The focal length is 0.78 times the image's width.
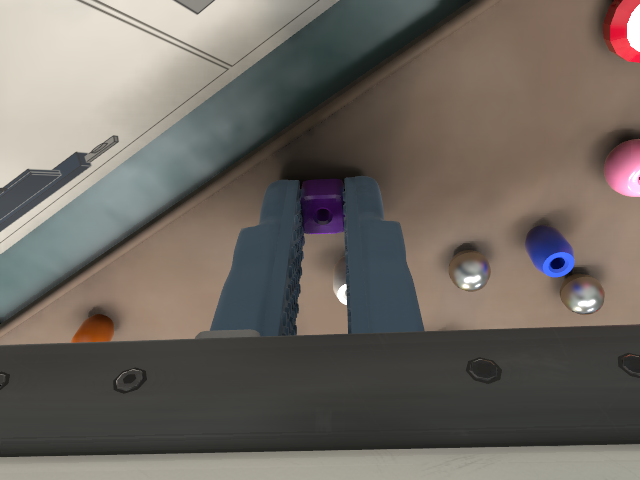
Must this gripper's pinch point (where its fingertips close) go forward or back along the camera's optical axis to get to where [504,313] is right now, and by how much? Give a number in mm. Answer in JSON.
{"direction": "forward", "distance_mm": 27}

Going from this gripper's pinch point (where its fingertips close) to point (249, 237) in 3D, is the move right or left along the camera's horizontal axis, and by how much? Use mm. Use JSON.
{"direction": "left", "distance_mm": 19}

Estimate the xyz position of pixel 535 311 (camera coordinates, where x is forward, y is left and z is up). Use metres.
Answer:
(0.190, -0.082, -0.027)

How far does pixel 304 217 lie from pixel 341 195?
0.013 metres

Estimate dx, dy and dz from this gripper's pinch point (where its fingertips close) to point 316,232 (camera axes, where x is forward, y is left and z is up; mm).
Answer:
(-6, 2, -9)

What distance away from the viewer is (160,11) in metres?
0.102

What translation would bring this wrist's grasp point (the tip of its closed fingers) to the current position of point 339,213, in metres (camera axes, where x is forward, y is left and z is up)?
(-0.010, -0.005, -0.003)

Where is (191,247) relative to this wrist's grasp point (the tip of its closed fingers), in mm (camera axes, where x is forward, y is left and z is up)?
(16, 47, -14)

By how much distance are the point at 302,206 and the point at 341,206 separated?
0.039ft

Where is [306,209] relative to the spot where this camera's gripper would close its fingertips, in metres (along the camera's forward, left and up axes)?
(-0.010, 0.005, -0.002)

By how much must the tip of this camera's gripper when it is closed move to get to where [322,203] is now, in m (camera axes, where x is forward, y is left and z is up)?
(-0.012, 0.000, 0.000)

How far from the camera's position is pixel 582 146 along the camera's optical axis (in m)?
0.155

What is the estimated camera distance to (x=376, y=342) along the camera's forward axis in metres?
0.076

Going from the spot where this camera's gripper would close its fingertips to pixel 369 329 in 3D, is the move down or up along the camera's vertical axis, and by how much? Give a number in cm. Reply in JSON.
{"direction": "down", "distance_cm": 2.8}

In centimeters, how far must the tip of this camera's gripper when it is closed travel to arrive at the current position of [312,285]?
3.7

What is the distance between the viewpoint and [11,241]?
0.576 feet

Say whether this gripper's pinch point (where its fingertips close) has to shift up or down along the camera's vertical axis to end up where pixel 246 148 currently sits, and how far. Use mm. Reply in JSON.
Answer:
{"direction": "up", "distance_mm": 19}

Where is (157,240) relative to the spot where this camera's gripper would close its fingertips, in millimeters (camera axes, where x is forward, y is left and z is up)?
(15, 59, -11)

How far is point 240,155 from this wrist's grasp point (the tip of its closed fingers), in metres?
0.032

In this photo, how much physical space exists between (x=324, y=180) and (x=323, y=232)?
1.7 cm
